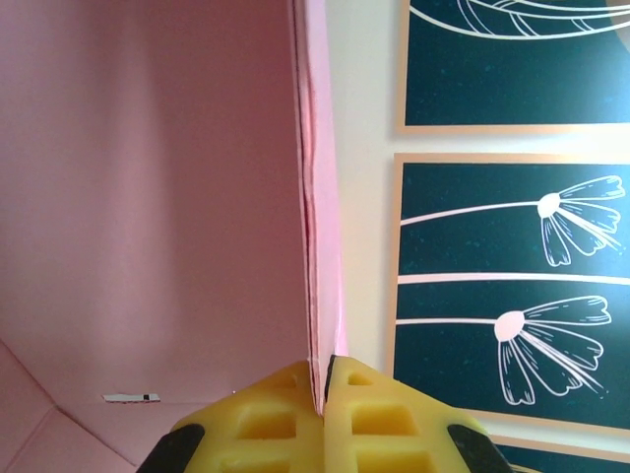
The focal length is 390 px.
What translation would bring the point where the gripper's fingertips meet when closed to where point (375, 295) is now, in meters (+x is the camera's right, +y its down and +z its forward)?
(0.075, 0.035, 0.403)

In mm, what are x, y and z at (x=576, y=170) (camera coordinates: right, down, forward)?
(291, -77, 428)

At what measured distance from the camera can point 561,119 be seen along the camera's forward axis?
1.392 feet

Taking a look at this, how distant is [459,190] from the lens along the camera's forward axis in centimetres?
45.7

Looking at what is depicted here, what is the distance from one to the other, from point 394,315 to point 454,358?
0.299 ft

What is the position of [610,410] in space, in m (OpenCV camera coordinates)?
(0.352, 0.201, 0.458)

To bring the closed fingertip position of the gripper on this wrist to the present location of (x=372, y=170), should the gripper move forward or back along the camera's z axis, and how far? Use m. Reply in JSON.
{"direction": "forward", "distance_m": 0.381}

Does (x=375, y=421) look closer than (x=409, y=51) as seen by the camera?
Yes

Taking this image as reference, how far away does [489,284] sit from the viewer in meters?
0.465

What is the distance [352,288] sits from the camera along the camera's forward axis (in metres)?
0.501

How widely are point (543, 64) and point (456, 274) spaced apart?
9.89 inches

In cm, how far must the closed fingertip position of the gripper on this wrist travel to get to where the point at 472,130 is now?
42.7

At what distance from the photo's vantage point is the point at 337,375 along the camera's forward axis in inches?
3.15

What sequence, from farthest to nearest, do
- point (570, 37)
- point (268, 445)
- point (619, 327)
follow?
1. point (619, 327)
2. point (570, 37)
3. point (268, 445)

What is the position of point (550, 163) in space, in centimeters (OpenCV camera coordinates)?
(26.5, -8.7, 43.3)

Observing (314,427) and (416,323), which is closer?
(314,427)

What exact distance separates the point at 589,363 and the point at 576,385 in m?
0.032

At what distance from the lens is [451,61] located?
439 mm

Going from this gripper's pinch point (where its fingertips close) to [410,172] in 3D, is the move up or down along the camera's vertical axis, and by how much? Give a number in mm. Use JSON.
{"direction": "up", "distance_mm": 115}

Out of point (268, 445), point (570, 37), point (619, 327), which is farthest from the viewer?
point (619, 327)

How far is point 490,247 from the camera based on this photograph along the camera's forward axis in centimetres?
45.9

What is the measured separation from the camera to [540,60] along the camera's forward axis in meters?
0.421

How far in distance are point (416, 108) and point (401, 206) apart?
0.378 feet

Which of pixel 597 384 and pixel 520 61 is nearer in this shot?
pixel 520 61

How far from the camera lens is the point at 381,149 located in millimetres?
469

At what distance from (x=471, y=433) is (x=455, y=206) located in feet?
1.415

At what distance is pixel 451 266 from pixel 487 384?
0.158 m
